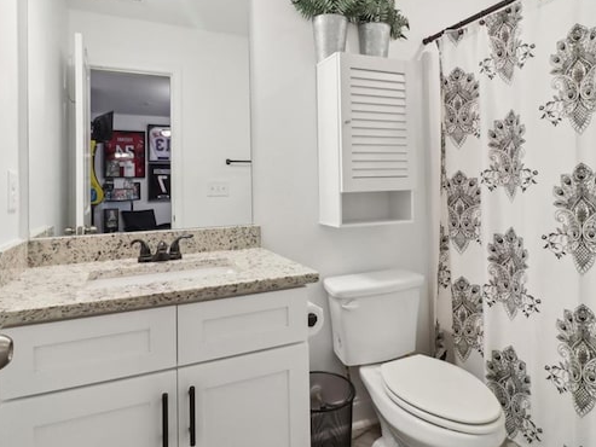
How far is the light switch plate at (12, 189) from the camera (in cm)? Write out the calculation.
Endpoints: (12, 170), (12, 213)
Physical size: about 13.4 cm
Apparent size = 213 - 170 = 43 px
Focal length: about 360 px
Distance from the camera = focal length * physical size / apparent size = 360 * 13.4 / 43 = 112.2 cm
